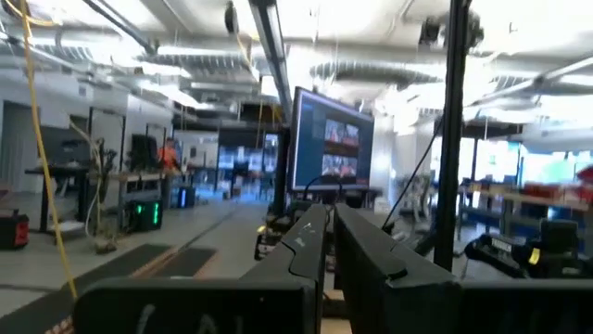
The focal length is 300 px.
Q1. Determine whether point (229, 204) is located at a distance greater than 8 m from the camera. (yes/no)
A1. no

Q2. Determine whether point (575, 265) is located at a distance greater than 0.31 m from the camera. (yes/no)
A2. yes

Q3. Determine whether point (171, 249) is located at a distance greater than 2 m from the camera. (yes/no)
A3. yes

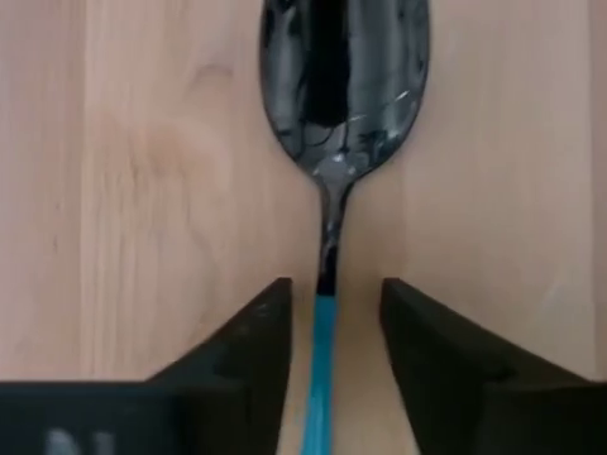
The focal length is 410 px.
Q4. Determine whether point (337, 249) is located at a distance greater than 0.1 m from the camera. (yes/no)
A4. no

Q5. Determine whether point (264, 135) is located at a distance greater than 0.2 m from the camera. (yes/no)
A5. no

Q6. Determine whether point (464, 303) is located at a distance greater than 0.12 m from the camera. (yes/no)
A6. no

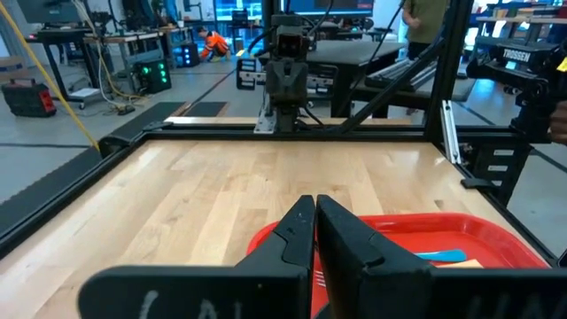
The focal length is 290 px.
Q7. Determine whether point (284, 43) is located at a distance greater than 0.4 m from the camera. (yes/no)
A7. yes

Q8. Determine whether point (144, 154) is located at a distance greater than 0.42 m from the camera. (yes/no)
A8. yes

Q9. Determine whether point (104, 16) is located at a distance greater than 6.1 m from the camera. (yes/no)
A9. no

